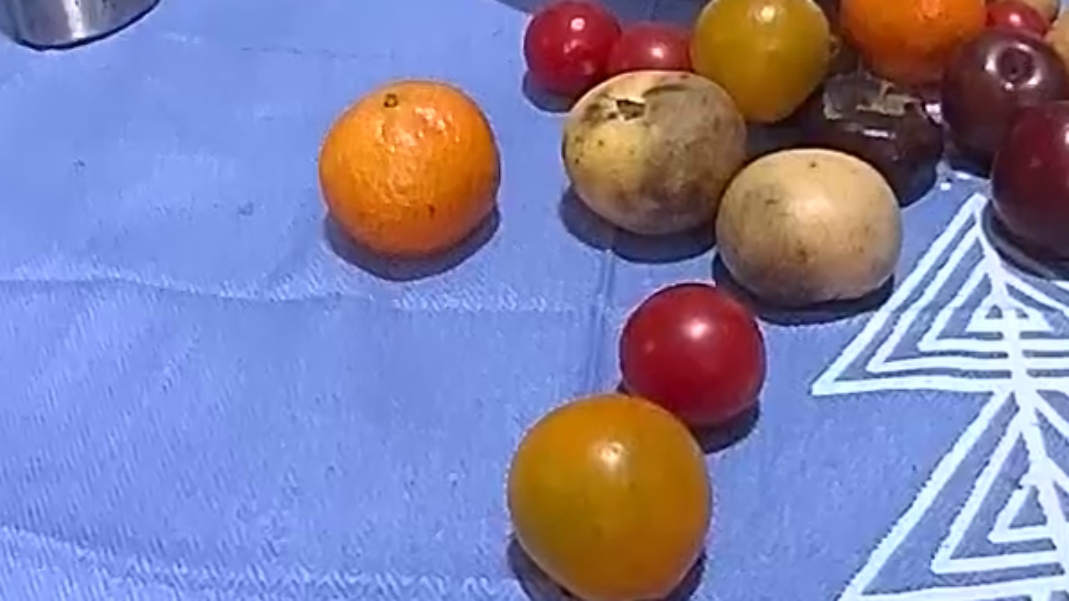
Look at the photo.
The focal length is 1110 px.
Input: Horizontally, relative to the round tan fruit seen at 655,144, is the orange seen at 406,160 left or right in the picture?
A: right
B: left
Output: B
Input: I need to know whether the round tan fruit seen at 655,144 is narrow enough for fingers that open to 8 centimeters. Is it?
A: Yes
B: No
Output: A
Input: Is a gripper opening of 3 centimeters wide enough to fit around the orange seen at 406,160?
A: No
B: Yes
Output: A
